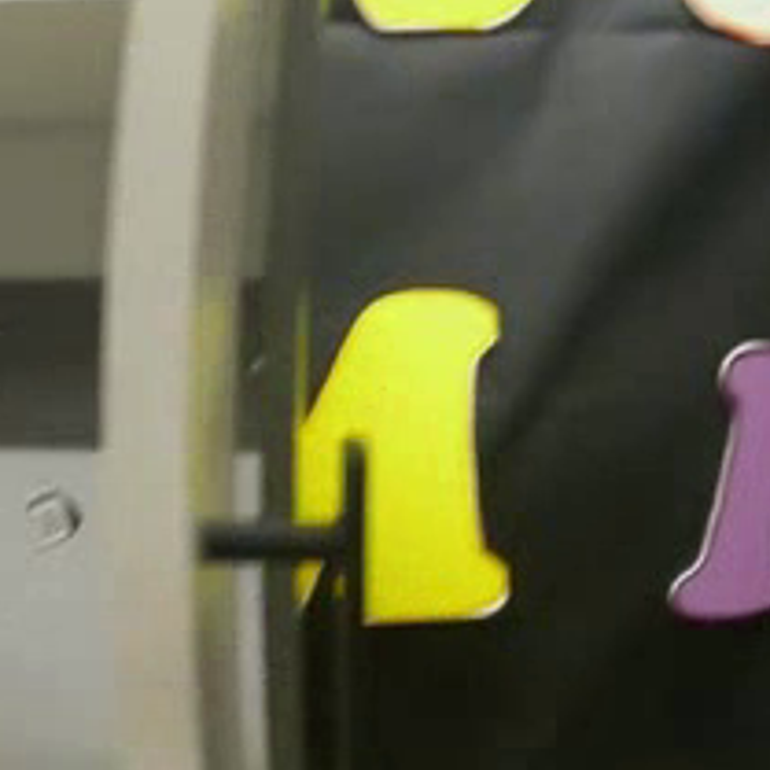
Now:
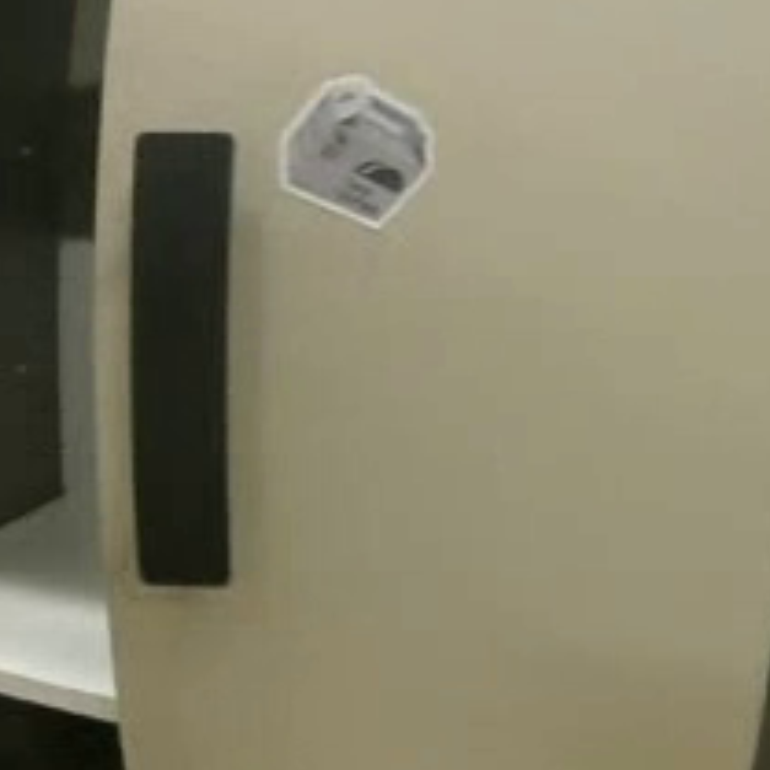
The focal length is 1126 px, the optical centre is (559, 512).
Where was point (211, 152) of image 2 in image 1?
moved
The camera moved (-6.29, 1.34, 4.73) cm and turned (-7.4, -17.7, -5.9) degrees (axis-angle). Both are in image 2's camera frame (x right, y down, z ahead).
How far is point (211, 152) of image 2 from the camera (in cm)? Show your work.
Match in image 1: it moved, so can't triangulate
Estimated depth: about 31.5 cm
